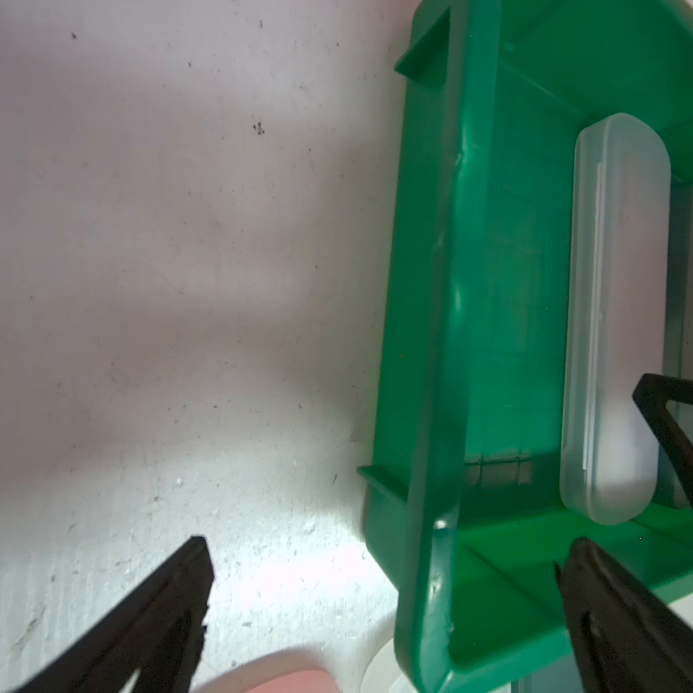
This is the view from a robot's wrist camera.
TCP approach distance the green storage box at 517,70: 170 mm
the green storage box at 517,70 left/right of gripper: right
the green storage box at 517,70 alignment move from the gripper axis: 66 mm right and 114 mm up
